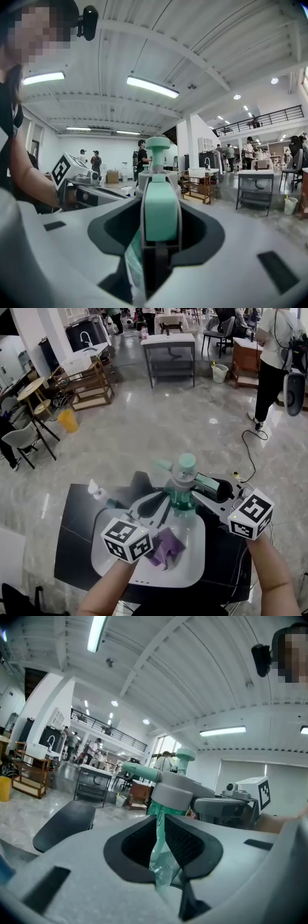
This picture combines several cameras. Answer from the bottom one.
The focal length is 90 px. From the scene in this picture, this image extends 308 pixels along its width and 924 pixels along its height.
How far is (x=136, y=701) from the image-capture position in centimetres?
219.1

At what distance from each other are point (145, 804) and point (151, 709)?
2835mm

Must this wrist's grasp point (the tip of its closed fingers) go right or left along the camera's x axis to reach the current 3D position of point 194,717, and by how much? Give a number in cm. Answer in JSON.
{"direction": "right", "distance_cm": 109.9}

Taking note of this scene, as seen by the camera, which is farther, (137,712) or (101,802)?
(137,712)

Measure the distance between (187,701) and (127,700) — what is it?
5.065 feet

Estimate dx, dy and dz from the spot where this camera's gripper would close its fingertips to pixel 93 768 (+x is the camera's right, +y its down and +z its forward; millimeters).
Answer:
(-1377, -84, 1723)

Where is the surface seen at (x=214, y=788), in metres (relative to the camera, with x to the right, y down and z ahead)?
(2.368, 0.738, 3.159)

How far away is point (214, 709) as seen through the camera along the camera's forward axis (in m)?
1.596

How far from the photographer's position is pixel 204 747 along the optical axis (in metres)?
3.634

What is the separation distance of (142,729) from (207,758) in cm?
363.5

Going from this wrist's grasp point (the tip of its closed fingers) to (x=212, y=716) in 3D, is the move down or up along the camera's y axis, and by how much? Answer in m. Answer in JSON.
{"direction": "up", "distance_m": 1.374}

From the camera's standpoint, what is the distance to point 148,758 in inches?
193.51

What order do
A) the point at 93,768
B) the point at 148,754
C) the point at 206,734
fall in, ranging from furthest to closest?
the point at 148,754, the point at 206,734, the point at 93,768

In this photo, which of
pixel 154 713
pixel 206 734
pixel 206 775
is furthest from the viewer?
pixel 206 775

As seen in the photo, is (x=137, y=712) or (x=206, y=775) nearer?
(x=137, y=712)

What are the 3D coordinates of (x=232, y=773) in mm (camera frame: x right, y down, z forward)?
(2943, 132, 2778)

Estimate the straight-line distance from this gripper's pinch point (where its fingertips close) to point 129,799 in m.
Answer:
2.493

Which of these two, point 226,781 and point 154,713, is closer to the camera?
point 154,713

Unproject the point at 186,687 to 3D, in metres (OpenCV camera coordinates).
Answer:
(0.627, -1.672, 1.380)

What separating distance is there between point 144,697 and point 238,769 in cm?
394.1

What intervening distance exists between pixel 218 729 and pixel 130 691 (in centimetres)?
240.6

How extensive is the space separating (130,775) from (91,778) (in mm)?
1070

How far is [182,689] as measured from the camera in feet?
4.762

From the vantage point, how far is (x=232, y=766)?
2822 mm

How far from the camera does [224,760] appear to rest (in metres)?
3.082

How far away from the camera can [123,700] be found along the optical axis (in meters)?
2.005

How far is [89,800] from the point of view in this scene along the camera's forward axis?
1.902 metres
